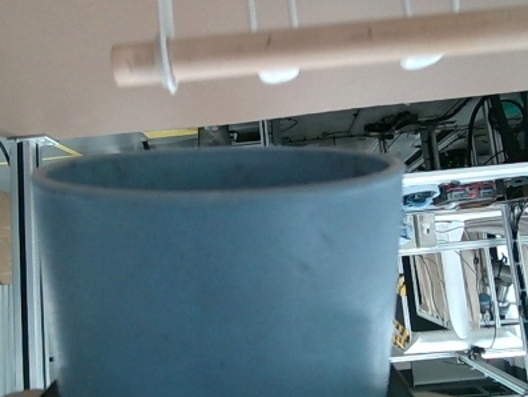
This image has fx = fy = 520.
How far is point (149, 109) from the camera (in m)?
0.773
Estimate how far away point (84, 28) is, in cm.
50.2
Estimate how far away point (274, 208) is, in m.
0.078
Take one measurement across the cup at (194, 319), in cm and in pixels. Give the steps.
True size ≈ 6.3 cm
Endpoints: (55, 319), (391, 319)
Size in the image = 391 − 55 = 336 px
